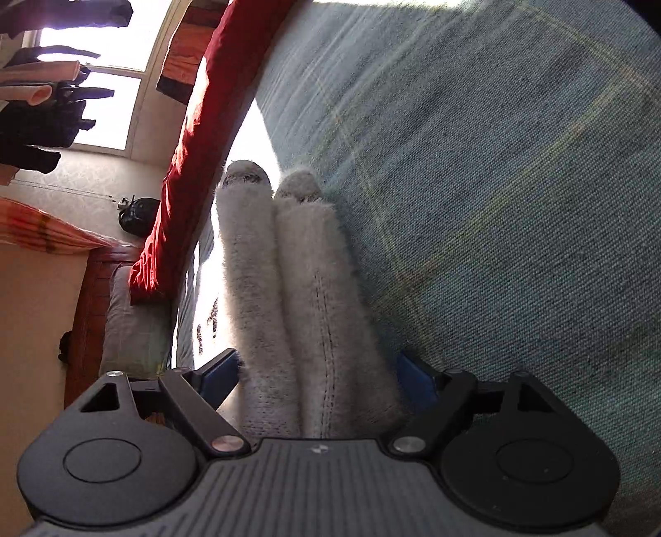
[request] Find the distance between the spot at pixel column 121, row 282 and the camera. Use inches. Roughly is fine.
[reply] about 55 in
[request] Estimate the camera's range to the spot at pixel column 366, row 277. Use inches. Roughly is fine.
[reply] about 7 in
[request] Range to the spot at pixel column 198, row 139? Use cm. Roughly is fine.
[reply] about 72 cm
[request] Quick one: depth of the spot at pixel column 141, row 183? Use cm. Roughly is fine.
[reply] about 216 cm
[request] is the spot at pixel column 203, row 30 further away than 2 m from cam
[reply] no
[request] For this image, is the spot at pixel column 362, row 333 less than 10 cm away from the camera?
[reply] no
